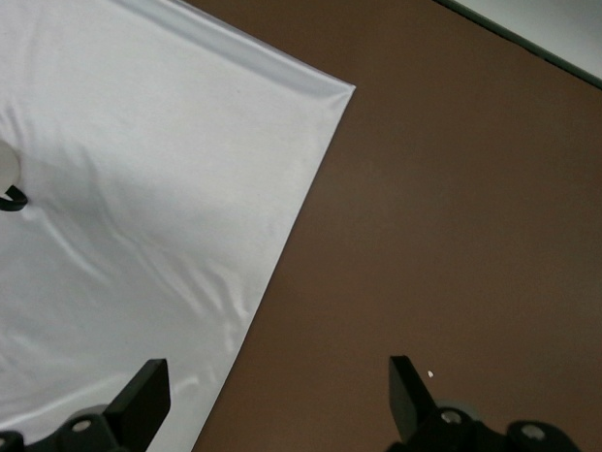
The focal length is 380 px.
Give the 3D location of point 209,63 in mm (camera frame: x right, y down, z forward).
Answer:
(-129, -229, 528)

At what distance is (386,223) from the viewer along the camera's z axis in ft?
1.88

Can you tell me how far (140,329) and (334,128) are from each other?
16.20 inches

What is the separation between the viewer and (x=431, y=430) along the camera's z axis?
0.10 metres

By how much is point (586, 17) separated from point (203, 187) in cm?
62.7

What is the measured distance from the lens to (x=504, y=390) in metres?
0.62

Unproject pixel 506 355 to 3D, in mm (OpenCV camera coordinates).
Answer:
(339, 214, 610)

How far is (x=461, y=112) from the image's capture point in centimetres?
56.9

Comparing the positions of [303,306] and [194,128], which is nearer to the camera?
[194,128]

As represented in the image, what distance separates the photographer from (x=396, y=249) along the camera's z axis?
0.58m

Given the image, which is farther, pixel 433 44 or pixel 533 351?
pixel 533 351

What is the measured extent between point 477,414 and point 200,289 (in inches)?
19.58

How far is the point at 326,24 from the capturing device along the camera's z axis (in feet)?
1.77

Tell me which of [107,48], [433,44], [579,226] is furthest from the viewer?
[579,226]

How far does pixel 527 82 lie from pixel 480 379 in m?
0.48

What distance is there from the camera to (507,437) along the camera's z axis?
0.326 feet

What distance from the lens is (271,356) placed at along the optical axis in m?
0.57

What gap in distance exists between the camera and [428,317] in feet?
1.94

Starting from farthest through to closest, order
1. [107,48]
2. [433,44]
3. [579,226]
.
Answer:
[579,226] → [433,44] → [107,48]

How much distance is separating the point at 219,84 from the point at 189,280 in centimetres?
28.5

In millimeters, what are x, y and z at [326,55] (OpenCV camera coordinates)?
(37, -247, 543)

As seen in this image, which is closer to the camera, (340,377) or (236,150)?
(236,150)

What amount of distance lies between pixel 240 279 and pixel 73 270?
0.781 ft
